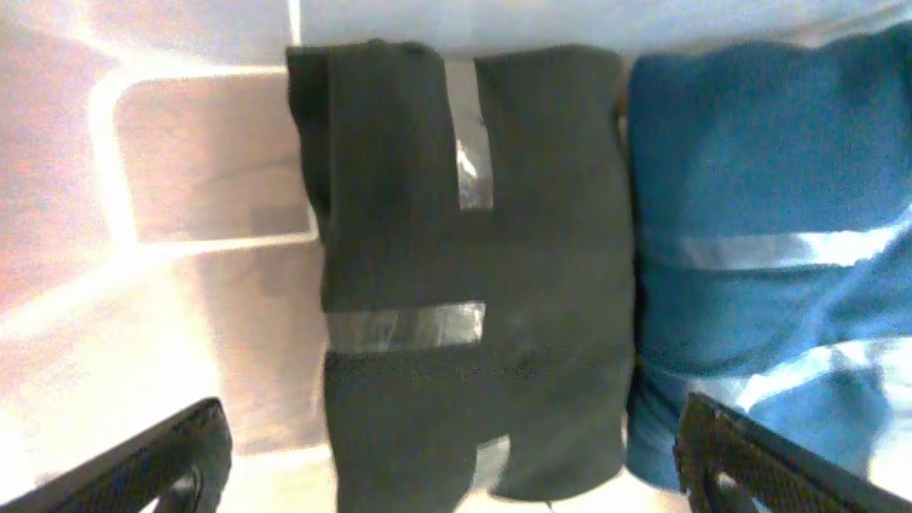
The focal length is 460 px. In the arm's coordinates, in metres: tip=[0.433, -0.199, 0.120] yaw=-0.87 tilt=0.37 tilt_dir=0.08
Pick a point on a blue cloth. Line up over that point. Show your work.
Blue cloth: at (771, 121)
Going straight down, the gripper lands at: (414, 331)
Gap right in the image ≈ 0.127 m
Gap up in the image ≈ 0.072 m
Image right, in the arm's axes = (cos(yaw), sin(yaw)) = (cos(-0.87), sin(-0.87)) = (0.645, -0.764)
Image up, in the arm's axes = (-sin(yaw), cos(yaw)) = (0.764, 0.645)
Move = gap right · image right + gap up · image up = 0.127 · (0.645, -0.764) + 0.072 · (0.764, 0.645) = (0.137, -0.051) m
New position = tip + move = (0.433, -0.199) + (0.137, -0.051) = (0.570, -0.250) m
Distance to move = √(0.137² + (-0.051)²) = 0.146 m
Lined up already (within 0.02 m)? 0.146 ≥ 0.02, so no
